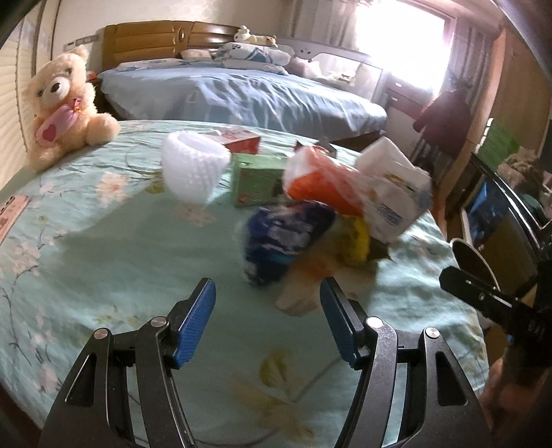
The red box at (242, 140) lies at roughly 27.9 cm from the camera.
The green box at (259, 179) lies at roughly 20.9 cm from the camera.
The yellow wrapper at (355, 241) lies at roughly 16.8 cm from the camera.
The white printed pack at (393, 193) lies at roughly 13.3 cm from the camera.
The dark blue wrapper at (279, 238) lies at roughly 14.4 cm from the camera.
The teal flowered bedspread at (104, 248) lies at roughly 15.2 cm from the camera.
